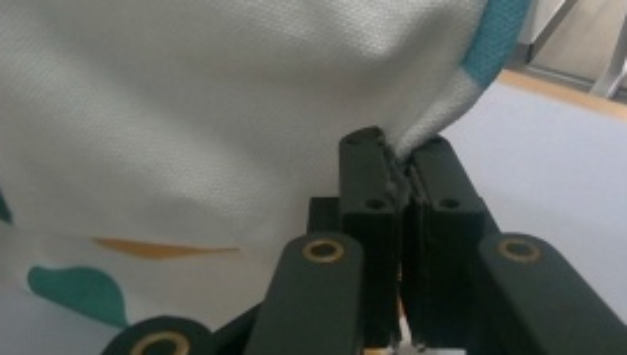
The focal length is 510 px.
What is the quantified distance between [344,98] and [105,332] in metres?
0.227

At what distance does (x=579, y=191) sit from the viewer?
33.9 cm

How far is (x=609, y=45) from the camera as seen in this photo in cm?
177.2

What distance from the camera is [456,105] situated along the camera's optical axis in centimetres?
10.3

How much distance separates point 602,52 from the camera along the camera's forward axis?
1735mm

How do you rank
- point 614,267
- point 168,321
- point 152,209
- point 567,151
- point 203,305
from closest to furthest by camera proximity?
point 168,321
point 152,209
point 203,305
point 614,267
point 567,151

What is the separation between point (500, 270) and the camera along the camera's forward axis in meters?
0.066

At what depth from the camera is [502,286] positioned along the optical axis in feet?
0.209

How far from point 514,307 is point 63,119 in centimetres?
9.8

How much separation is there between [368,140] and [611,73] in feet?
5.833

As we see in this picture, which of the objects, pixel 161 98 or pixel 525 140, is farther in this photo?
pixel 525 140

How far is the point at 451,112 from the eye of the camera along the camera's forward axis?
0.342 feet

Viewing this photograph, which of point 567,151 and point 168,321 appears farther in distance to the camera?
point 567,151

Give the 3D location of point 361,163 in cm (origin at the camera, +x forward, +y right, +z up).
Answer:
(9.4, 0.9, 0.3)

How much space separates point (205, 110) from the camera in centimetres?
11.4

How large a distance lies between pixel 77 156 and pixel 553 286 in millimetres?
102

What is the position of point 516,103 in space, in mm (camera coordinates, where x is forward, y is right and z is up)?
(423, 176, 64)

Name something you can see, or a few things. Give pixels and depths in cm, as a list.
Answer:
- cloth (205, 61): 10.6 cm
